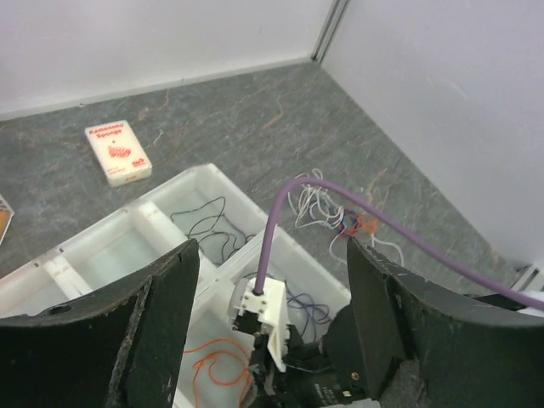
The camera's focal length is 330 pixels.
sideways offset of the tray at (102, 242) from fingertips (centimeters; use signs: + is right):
-24
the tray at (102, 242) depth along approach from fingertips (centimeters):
17
